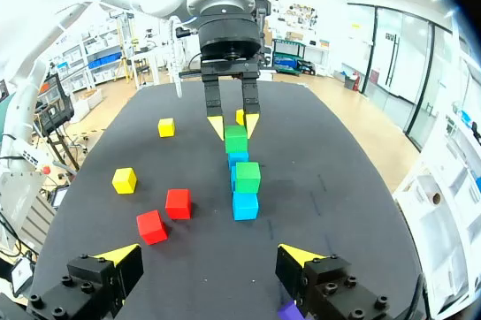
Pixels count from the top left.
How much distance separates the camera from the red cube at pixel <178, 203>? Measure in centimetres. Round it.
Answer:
About 24 cm from the camera.
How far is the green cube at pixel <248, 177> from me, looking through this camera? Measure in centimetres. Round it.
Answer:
About 23 cm.
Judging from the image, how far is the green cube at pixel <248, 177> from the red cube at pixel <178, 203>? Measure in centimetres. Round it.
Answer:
Looks like 10 cm.
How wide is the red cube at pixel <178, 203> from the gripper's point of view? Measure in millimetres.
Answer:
It measures about 33 mm.
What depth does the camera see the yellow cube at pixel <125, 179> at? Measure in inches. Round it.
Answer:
I'd estimate 11 in.
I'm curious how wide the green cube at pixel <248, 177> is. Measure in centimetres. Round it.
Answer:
3 cm or so.
